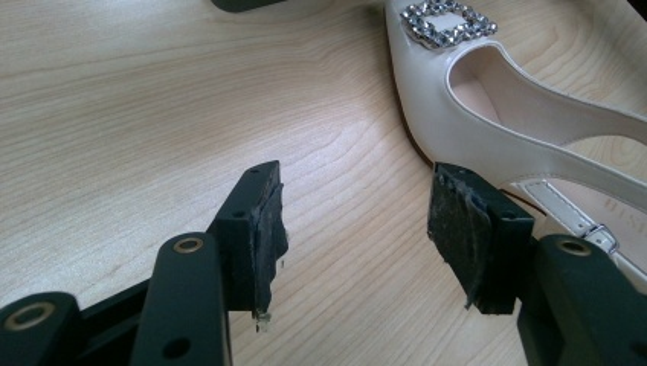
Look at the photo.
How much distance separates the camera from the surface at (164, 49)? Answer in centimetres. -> ~17.3 centimetres
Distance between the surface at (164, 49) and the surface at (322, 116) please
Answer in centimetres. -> ~9.1 centimetres
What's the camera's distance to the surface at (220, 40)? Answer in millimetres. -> ~188 millimetres
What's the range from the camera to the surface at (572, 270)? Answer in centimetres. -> ~6.1 centimetres
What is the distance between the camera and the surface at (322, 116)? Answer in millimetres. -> ~192 millimetres
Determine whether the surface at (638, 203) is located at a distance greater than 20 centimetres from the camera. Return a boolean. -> False
